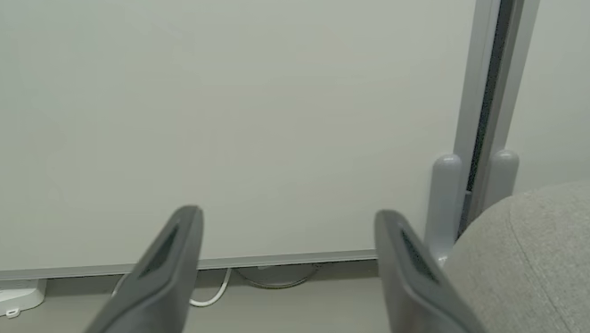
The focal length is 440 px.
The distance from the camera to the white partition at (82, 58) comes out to 52.7 centimeters.
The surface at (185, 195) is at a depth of 62.4 centimeters.
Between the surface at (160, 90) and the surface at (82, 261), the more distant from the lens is the surface at (82, 261).
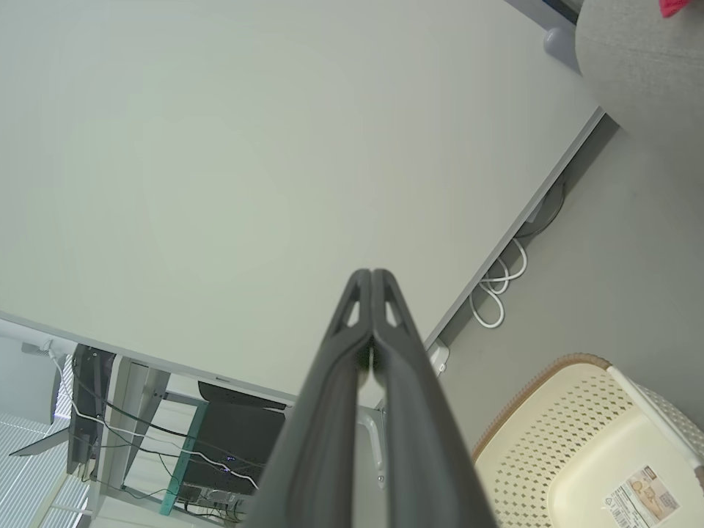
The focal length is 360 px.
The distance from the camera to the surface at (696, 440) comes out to 30.5 centimeters.
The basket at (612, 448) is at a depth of 45.5 centimeters.
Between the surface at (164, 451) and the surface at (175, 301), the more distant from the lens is the surface at (164, 451).
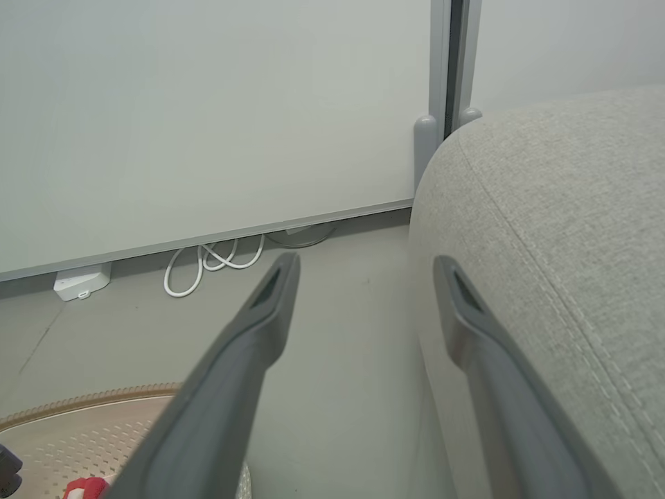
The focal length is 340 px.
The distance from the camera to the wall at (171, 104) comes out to 51.0 centimeters.
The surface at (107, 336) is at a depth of 63.1 centimeters.
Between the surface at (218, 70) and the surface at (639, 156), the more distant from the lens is the surface at (218, 70).
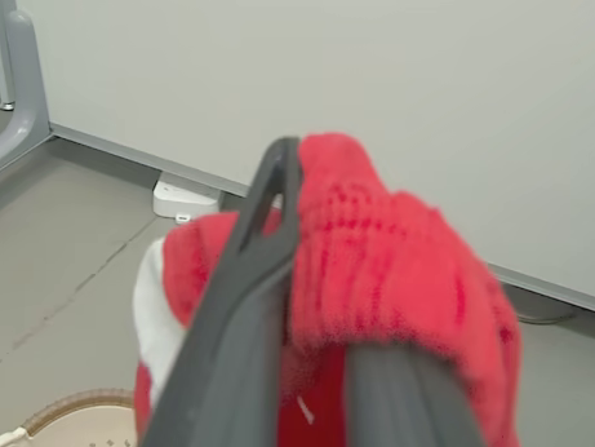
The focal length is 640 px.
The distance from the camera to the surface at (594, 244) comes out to 67.6 centimeters.
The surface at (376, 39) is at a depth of 62.8 centimeters.
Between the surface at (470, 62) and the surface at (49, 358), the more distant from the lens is the surface at (49, 358).
